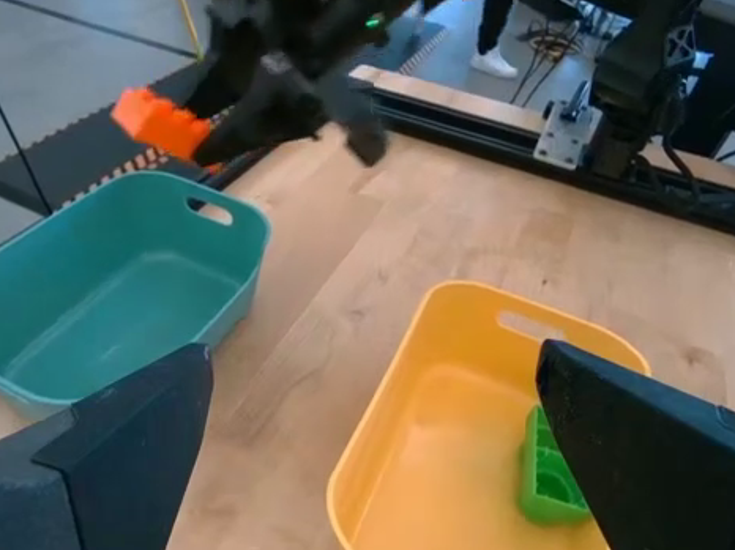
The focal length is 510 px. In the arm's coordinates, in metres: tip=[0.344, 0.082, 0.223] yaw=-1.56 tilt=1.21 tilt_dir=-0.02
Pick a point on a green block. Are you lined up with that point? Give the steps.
Green block: at (552, 503)
Going straight down, the gripper lands: below the image
Offset right in the image ~ 0.136 m
Offset up in the image ~ 0.068 m
Image right, in the arm's axes = (cos(yaw), sin(yaw)) = (cos(-1.56), sin(-1.56)) = (0.011, -1.000)
Image up, in the arm's axes = (-sin(yaw), cos(yaw)) = (1.000, 0.011)
Move = offset right * image right + offset up * image up = 0.136 * (0.011, -1.000) + 0.068 * (1.000, 0.011) = (0.069, -0.135) m
New position = tip + move = (0.344, 0.082) + (0.069, -0.135) = (0.413, -0.053) m
Distance to move = sqrt(0.069**2 + (-0.135)**2) = 0.152 m
Lined up (within 0.02 m)? 0.152 >= 0.02, so no
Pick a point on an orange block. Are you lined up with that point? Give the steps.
Orange block: at (160, 125)
Going straight down, the gripper lands: below the image
Offset right in the image ~ -0.105 m
Offset up in the image ~ 0.211 m
Image right, in the arm's axes = (cos(yaw), sin(yaw)) = (cos(-1.56), sin(-1.56)) = (0.011, -1.000)
Image up, in the arm's axes = (-sin(yaw), cos(yaw)) = (1.000, 0.011)
Move = offset right * image right + offset up * image up = -0.105 * (0.011, -1.000) + 0.211 * (1.000, 0.011) = (0.210, 0.107) m
New position = tip + move = (0.344, 0.082) + (0.210, 0.107) = (0.554, 0.189) m
Distance to move = sqrt(0.210**2 + 0.107**2) = 0.236 m
Lined up (within 0.02 m)? 0.236 >= 0.02, so no
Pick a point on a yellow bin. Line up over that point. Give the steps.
Yellow bin: at (423, 487)
Going straight down, the gripper lands: below the image
Offset right in the image ~ 0.069 m
Offset up in the image ~ 0.089 m
Image right, in the arm's axes = (cos(yaw), sin(yaw)) = (cos(-1.56), sin(-1.56)) = (0.011, -1.000)
Image up, in the arm's axes = (-sin(yaw), cos(yaw)) = (1.000, 0.011)
Move = offset right * image right + offset up * image up = 0.069 * (0.011, -1.000) + 0.089 * (1.000, 0.011) = (0.090, -0.068) m
New position = tip + move = (0.344, 0.082) + (0.090, -0.068) = (0.434, 0.014) m
Distance to move = sqrt(0.090**2 + (-0.068)**2) = 0.113 m
Already lined up (within 0.02 m)? 0.113 >= 0.02, so no
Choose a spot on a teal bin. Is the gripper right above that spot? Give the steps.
Teal bin: at (122, 282)
Going straight down, the gripper lands: below the image
Offset right in the image ~ -0.166 m
Offset up in the image ~ 0.253 m
Image right, in the arm's axes = (cos(yaw), sin(yaw)) = (cos(-1.56), sin(-1.56)) = (0.011, -1.000)
Image up, in the arm's axes = (-sin(yaw), cos(yaw)) = (1.000, 0.011)
Move = offset right * image right + offset up * image up = -0.166 * (0.011, -1.000) + 0.253 * (1.000, 0.011) = (0.251, 0.169) m
New position = tip + move = (0.344, 0.082) + (0.251, 0.169) = (0.595, 0.251) m
Distance to move = sqrt(0.251**2 + 0.169**2) = 0.303 m
Lined up (within 0.02 m)? 0.303 >= 0.02, so no
